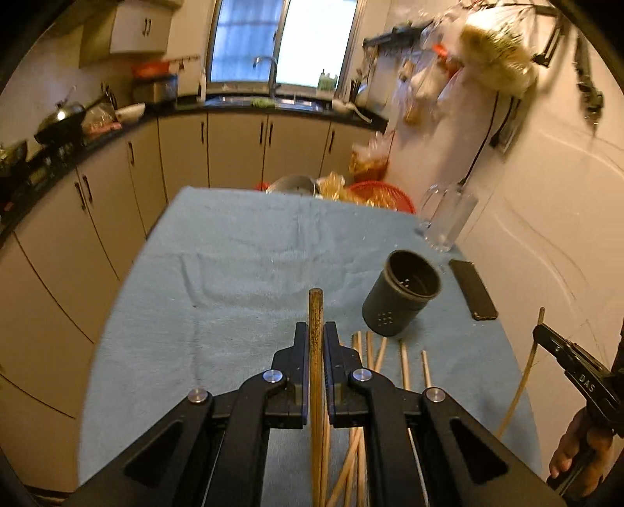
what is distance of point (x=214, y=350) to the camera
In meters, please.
0.263 m
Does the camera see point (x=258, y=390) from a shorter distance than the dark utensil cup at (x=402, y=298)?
yes
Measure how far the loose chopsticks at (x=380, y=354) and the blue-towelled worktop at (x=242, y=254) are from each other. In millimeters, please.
264 mm
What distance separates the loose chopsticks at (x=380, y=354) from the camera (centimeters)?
29.7 cm
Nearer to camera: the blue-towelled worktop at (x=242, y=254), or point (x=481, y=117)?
the blue-towelled worktop at (x=242, y=254)
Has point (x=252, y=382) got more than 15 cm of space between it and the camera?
no
